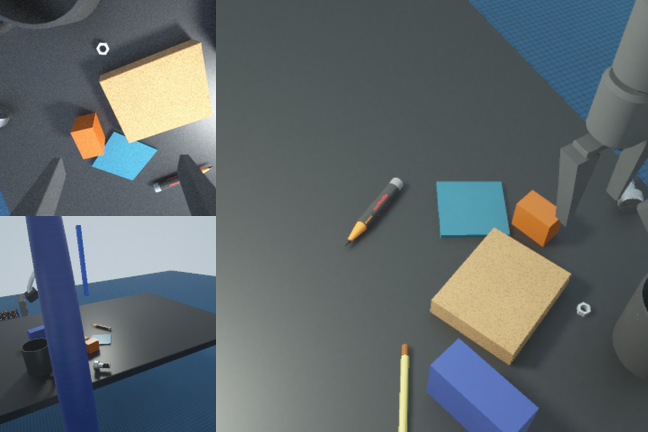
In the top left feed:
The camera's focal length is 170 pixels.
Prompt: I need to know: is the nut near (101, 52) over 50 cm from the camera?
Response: nope

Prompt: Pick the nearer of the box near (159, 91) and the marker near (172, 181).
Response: the box

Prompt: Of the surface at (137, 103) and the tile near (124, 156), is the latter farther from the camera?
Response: yep

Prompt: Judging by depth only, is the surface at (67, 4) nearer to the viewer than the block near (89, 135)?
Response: yep

